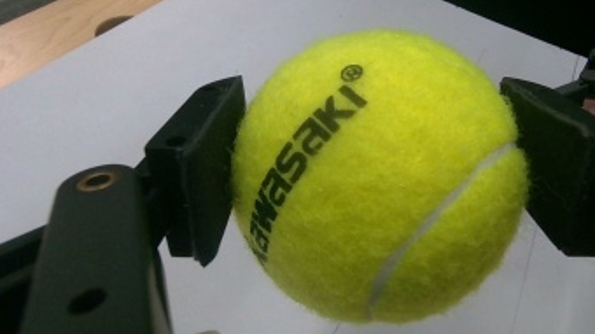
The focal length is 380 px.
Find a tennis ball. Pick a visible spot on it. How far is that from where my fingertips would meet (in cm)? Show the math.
Where the fingertips would meet: pixel (362, 120), depth ≈ 10.8 cm
Tennis ball: pixel (380, 167), depth ≈ 7.1 cm
Ahead = object depth - fingertip depth = 7.1 - 10.8 = -3.7 cm
Right of the fingertips ≈ 0.2 cm
Down from the fingertips ≈ 1.0 cm
Straight-line distance = √(ahead² + right² + down²) = √((-3.7)² + 0.2² + 1.0²) = 3.8 cm
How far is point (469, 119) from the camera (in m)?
0.076
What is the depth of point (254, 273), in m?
0.227
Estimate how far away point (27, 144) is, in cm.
25.7
